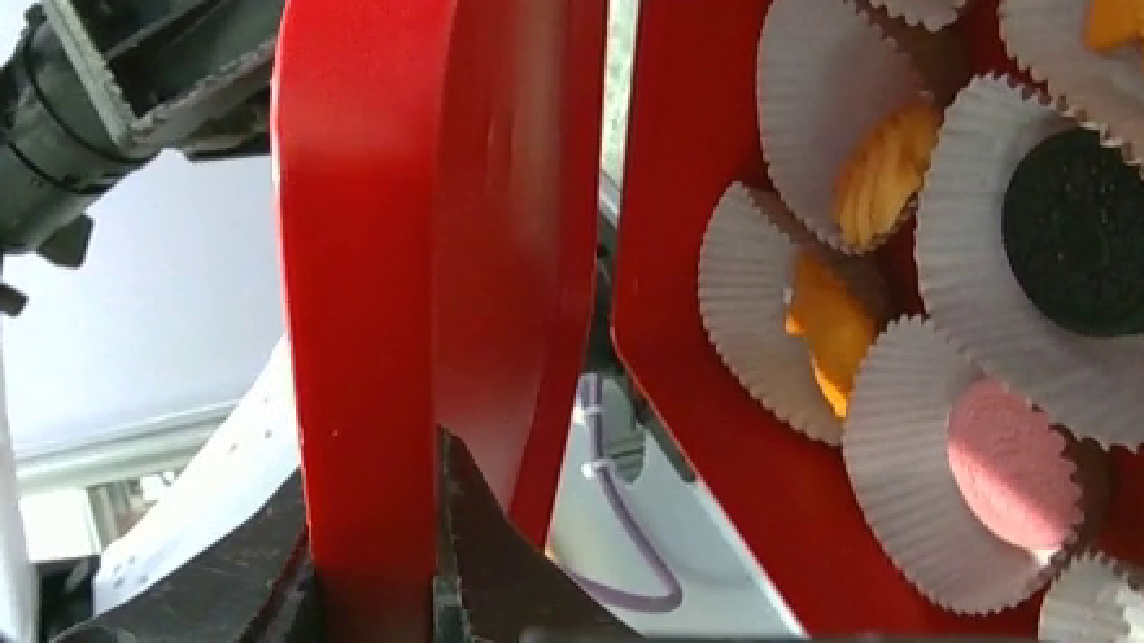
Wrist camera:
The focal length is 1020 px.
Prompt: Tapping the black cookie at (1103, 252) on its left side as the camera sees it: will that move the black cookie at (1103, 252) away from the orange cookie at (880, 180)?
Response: yes

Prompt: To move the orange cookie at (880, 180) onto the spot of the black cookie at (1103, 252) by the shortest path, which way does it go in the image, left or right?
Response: right

